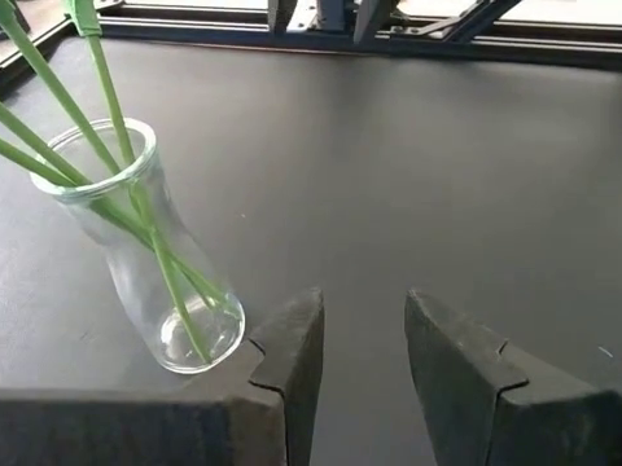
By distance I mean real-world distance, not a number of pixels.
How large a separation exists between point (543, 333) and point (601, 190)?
151mm

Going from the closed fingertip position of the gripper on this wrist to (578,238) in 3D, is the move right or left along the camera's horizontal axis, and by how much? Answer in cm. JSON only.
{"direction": "right", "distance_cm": 17.7}

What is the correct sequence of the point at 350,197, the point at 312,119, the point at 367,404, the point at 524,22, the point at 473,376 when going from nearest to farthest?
the point at 473,376
the point at 367,404
the point at 350,197
the point at 312,119
the point at 524,22

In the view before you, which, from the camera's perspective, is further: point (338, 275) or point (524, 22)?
point (524, 22)

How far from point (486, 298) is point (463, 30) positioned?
1.134 feet

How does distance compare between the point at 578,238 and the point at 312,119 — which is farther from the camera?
the point at 312,119

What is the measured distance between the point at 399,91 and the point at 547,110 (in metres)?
0.15

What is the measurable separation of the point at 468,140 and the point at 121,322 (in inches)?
12.53

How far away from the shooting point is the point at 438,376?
80mm

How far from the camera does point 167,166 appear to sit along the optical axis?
0.38 metres

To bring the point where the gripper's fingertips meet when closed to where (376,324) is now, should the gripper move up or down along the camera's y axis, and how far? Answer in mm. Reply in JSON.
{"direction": "down", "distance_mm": 37}

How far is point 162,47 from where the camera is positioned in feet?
1.80

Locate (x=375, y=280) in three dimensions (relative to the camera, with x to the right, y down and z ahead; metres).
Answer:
(0.043, 0.032, 0.282)

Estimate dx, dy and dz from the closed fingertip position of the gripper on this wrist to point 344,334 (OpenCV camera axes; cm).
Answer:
(0.5, 4.2, 14.8)

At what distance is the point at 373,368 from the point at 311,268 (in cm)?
8.3

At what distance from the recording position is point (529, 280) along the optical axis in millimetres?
272

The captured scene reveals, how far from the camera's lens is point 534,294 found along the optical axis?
26.4 centimetres

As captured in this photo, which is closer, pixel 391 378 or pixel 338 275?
pixel 391 378

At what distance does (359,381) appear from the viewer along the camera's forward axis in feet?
0.78

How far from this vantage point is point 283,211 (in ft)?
1.09

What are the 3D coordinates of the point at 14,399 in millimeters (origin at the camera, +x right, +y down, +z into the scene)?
(-25, 14, 36)

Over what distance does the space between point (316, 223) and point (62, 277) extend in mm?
187

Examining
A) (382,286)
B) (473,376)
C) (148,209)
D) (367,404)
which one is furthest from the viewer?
(382,286)

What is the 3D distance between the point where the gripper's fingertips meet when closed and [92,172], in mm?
124

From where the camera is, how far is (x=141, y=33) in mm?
571

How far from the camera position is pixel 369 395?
23.0 centimetres

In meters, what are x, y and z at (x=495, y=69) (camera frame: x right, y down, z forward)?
(0.204, -0.181, 0.455)
